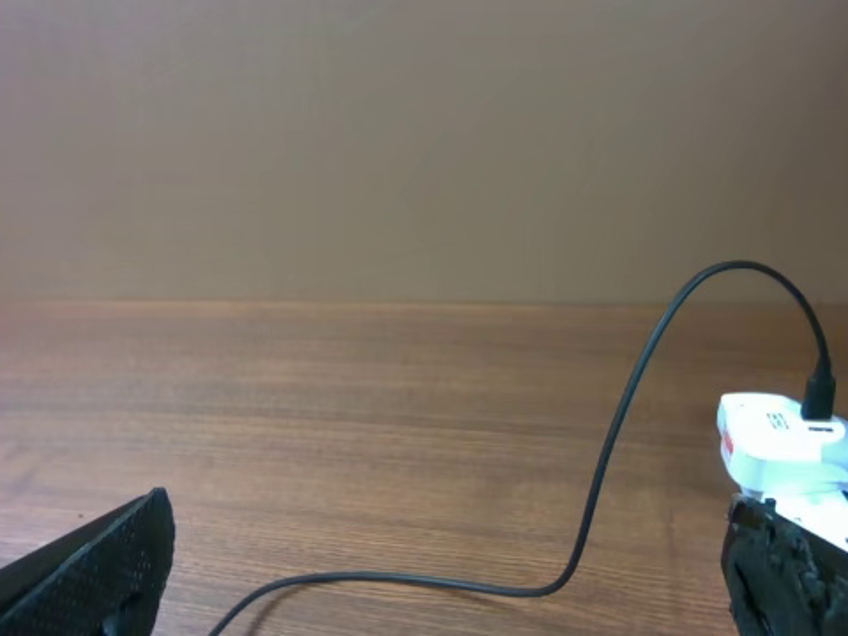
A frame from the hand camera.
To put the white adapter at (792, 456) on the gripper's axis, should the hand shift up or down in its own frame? Down.
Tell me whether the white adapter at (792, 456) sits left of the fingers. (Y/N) N.
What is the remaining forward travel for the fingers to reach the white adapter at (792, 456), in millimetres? ~174 millimetres.
